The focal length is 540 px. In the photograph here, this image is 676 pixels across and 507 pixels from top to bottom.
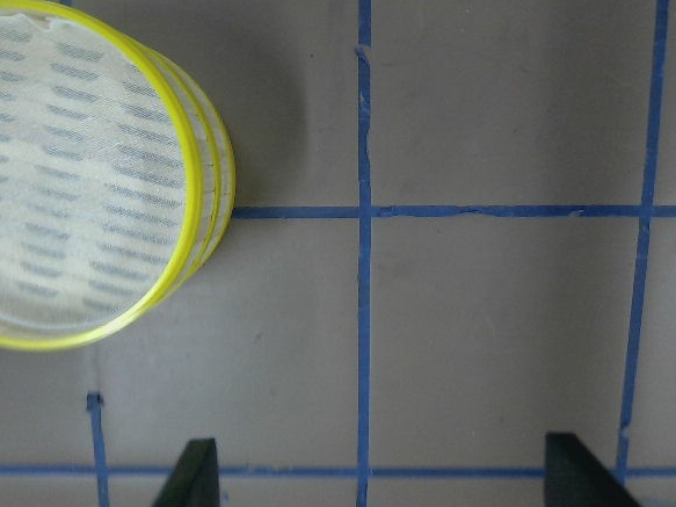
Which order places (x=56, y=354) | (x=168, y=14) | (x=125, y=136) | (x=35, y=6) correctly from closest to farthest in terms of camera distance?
(x=35, y=6), (x=125, y=136), (x=168, y=14), (x=56, y=354)

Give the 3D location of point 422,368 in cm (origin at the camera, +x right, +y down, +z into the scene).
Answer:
(7.5, 10.2, 48.0)

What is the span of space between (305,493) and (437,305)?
216mm

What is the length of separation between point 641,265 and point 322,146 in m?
0.289

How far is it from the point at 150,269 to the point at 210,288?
0.090 m

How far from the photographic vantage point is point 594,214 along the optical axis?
454 mm

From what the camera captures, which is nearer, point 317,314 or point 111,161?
point 111,161

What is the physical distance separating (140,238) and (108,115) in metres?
0.087

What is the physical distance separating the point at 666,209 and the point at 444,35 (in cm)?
23.5

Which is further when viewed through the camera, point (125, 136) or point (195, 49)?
point (195, 49)

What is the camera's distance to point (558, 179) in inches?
17.70

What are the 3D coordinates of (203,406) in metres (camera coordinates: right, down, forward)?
(-0.122, 0.139, 0.491)

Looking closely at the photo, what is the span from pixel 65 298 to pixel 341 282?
0.215 meters

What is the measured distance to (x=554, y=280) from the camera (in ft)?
1.522

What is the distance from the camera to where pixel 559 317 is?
46.9 centimetres

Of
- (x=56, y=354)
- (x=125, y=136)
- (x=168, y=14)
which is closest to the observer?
(x=125, y=136)

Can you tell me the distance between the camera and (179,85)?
363 mm

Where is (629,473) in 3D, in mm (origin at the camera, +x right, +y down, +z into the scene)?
(267, 202, 492)

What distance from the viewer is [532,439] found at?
1.603ft

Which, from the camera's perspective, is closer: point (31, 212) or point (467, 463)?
point (31, 212)

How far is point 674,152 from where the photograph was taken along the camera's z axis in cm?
44.3

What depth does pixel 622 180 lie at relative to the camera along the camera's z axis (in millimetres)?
448

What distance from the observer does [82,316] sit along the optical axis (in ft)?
1.287
